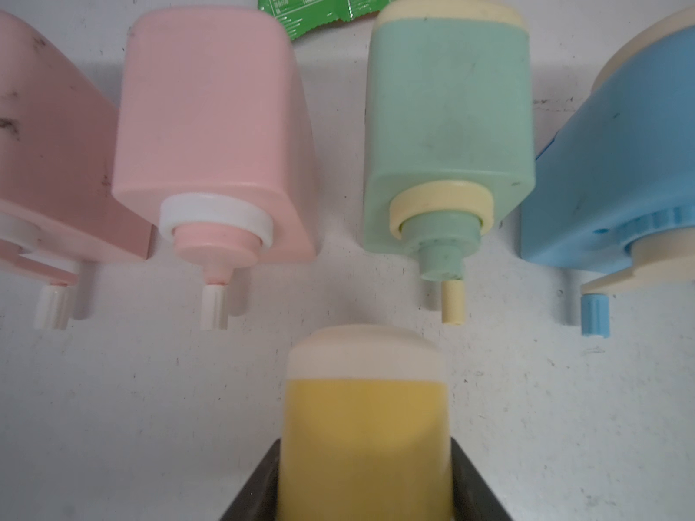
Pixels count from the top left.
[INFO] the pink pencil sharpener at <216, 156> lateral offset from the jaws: 0.04 m to the left
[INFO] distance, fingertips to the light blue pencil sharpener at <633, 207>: 0.12 m
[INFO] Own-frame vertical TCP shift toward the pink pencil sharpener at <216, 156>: up
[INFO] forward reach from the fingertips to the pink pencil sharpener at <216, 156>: 0.03 m
